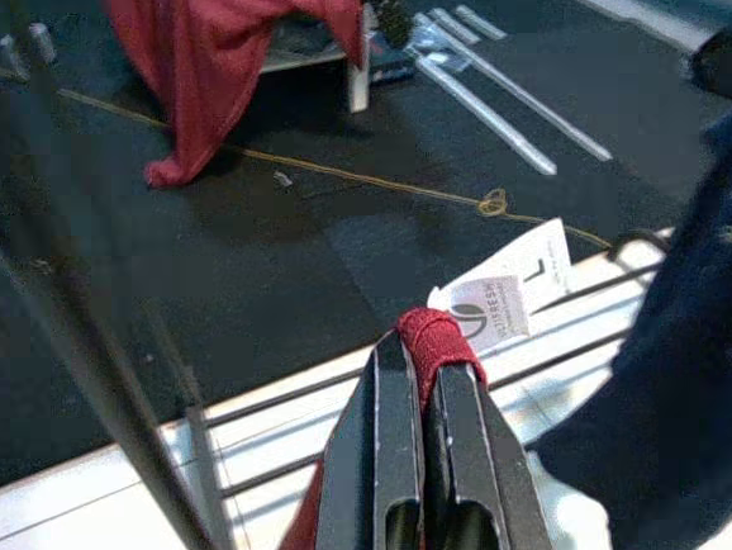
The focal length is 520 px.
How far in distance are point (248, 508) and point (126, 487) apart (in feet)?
0.634

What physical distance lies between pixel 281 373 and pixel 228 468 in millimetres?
189

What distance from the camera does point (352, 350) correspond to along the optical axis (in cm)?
98.7

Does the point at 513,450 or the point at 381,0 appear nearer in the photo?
the point at 513,450

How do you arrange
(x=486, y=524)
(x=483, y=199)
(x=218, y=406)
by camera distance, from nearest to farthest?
1. (x=486, y=524)
2. (x=218, y=406)
3. (x=483, y=199)

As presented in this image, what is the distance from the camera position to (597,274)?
1.171m

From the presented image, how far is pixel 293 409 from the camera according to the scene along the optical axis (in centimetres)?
89.8

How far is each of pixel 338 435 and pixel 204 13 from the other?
1.179 m

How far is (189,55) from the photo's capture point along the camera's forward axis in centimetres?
112.0

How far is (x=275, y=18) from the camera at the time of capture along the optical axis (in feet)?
3.619

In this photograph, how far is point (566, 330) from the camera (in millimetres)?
1055

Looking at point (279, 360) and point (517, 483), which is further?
point (279, 360)

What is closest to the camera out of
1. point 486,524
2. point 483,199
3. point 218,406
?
point 486,524

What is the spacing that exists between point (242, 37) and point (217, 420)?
0.789 meters

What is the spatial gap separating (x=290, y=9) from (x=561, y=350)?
0.911 meters

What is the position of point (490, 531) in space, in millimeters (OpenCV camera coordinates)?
(16, 33, 67)

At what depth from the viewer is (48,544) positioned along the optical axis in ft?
2.433

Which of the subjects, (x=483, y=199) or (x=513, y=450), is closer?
(x=513, y=450)

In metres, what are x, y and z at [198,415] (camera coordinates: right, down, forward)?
(-0.240, 0.201, 0.747)

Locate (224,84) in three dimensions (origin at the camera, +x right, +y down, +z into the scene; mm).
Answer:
(-307, -417, 1132)

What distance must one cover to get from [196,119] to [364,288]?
21.77 inches

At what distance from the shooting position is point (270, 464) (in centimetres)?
83.1

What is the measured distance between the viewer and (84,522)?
2.504 ft
